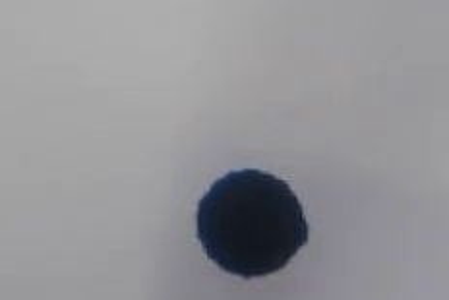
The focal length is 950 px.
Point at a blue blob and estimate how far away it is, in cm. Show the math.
Position in the image: (248, 219)
Edges: (213, 185), (288, 260)
Apparent size = sqrt((288 - 213)^2 + (260 - 185)^2) = 106 px
True size: about 1.6 cm
Depth = focal length * true size / apparent size = 950 * 1.6 / 106 = 14.3 cm
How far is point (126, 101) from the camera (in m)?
0.145
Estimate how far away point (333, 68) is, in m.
0.143
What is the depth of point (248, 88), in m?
0.144
